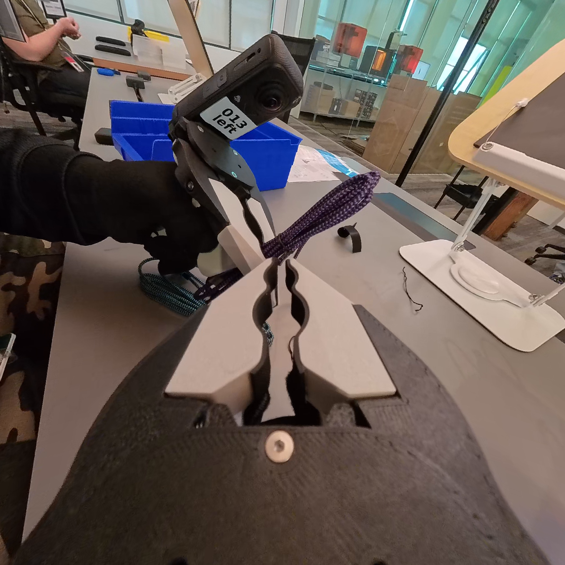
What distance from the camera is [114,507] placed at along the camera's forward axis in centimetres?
4.1

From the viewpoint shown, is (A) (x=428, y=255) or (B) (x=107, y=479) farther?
(A) (x=428, y=255)

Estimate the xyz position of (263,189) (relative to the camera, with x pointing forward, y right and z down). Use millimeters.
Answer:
(505, -40, -197)

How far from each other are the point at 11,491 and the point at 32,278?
216mm

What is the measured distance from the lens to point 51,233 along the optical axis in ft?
0.76

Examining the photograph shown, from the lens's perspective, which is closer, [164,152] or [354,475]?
[354,475]

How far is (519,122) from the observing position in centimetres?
31.8

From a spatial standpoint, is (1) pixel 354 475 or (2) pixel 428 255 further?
(2) pixel 428 255

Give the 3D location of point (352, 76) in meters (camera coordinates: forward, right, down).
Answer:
(4.547, 1.341, -3.949)

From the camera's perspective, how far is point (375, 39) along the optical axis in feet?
14.53

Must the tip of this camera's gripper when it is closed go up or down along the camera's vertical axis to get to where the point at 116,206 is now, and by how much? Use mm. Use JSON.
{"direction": "up", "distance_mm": 52}

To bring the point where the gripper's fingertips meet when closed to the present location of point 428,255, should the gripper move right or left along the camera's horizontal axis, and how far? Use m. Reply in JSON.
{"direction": "right", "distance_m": 0.266}

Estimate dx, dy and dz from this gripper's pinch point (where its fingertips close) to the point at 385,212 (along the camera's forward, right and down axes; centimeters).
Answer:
(39.5, 23.8, -14.8)

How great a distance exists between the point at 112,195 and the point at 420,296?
390 millimetres

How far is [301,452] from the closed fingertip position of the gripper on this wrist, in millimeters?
115

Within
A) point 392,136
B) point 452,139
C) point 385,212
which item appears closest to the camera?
point 452,139

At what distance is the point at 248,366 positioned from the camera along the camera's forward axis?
7.0 cm

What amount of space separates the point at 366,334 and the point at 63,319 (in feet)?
0.90

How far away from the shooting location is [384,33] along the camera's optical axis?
441.0 centimetres

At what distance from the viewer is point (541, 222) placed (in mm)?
2910

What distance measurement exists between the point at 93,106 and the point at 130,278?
2.827 ft

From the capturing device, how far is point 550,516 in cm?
18.2

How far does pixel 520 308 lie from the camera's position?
0.36 metres

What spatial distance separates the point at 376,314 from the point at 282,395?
0.17m

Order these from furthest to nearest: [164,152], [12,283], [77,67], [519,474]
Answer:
[77,67], [164,152], [12,283], [519,474]

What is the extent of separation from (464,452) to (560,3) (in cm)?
648.0

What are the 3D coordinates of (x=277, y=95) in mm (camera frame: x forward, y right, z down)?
(176, -4, -139)
